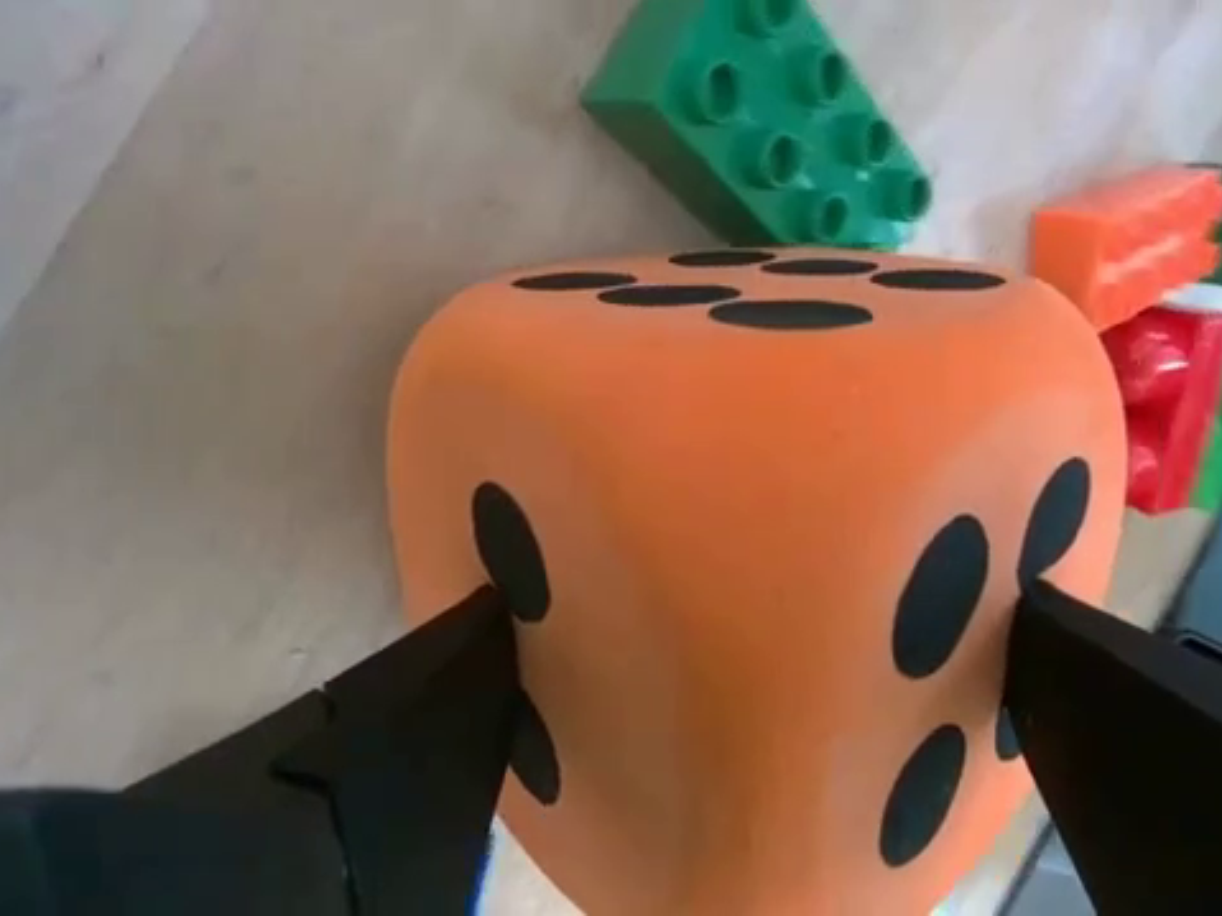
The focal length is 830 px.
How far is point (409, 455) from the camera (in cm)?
11.0
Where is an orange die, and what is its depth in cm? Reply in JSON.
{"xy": [756, 452], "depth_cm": 7.1}
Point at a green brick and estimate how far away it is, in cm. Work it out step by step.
Location: (728, 95)
Opposite edges: (687, 208), (838, 52)
Apparent size = √((838 - 687)² + (208 - 52)²) = 217 px
True size ≈ 3.5 cm
Depth = focal length × true size / apparent size = 830 × 3.5 / 217 = 13.4 cm
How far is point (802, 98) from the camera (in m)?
0.133
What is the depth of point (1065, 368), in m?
0.092
